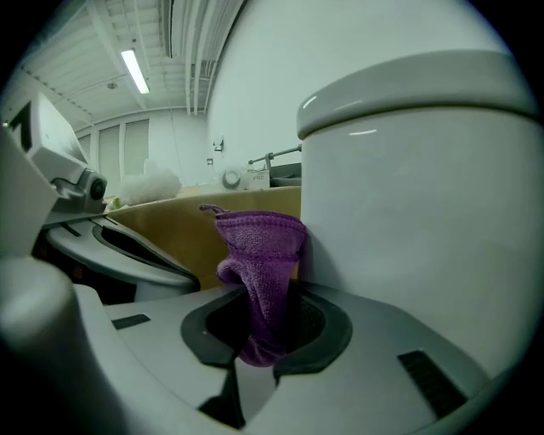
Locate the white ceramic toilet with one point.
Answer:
[417, 211]

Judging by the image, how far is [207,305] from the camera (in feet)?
0.186

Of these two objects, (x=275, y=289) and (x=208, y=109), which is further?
(x=208, y=109)

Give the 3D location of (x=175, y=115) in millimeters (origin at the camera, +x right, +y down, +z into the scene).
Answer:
(-2478, -2531, 2362)

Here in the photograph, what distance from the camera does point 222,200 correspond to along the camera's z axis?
0.168 metres

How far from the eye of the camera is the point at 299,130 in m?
0.079

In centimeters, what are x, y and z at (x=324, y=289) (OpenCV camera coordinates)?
(3.6, 5.2, 7.7)

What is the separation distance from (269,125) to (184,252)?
0.552m

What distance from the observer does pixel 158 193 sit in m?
0.174

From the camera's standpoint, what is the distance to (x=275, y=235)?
8.8 cm

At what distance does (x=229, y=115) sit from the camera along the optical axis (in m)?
0.989

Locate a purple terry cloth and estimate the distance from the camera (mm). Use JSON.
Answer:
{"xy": [258, 255], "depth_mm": 82}

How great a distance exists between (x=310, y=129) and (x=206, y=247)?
0.620ft

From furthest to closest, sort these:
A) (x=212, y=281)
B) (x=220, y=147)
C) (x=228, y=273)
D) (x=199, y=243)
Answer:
1. (x=220, y=147)
2. (x=212, y=281)
3. (x=199, y=243)
4. (x=228, y=273)

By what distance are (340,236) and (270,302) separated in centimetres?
5.9

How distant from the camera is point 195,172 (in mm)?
2915

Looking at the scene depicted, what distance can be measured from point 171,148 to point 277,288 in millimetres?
3879

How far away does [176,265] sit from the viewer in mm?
84

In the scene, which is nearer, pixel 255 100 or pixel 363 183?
pixel 363 183
